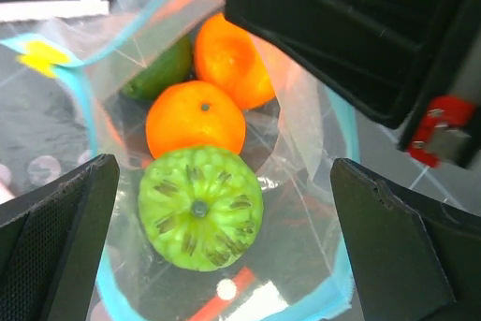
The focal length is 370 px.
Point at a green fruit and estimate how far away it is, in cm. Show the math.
Location: (199, 194)
Edges: (200, 146), (200, 270)
Apparent span = 270 - 146 = 124 px
Actual span ~ 7.7 cm
Depth = focal length * actual span / apparent span = 370 * 7.7 / 124 = 23.0 cm
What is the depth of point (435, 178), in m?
0.36
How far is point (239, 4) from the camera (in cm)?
13.6
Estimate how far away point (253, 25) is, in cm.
13.4
